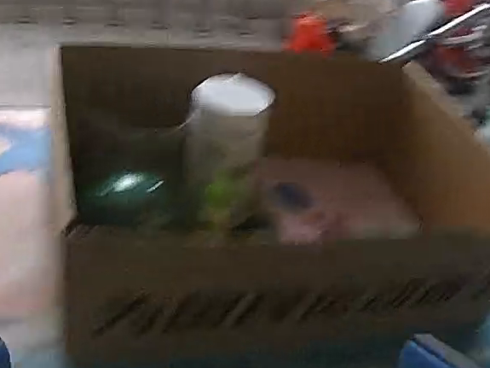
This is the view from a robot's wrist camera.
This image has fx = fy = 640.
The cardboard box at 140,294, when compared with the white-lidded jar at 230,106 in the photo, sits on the left.
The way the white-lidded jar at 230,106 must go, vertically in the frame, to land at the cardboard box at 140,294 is down.
